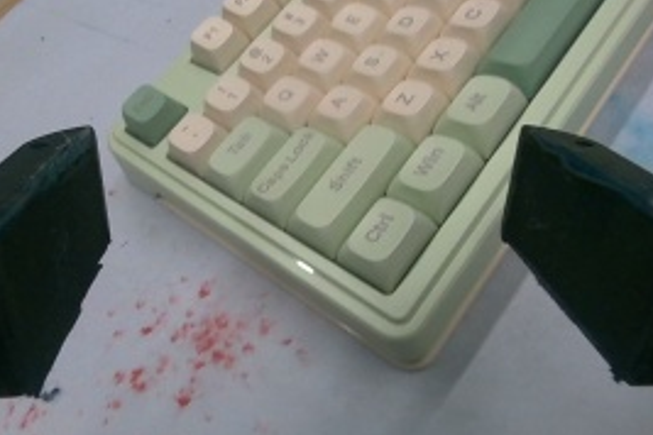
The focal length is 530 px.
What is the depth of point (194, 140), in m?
0.18
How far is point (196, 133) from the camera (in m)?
0.18
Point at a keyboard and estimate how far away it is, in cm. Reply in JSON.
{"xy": [436, 23], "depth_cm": 17.3}
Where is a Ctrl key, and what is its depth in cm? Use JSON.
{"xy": [392, 235], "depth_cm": 13.5}
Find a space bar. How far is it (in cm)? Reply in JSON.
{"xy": [529, 50], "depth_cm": 15.2}
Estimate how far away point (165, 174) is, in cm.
18.5
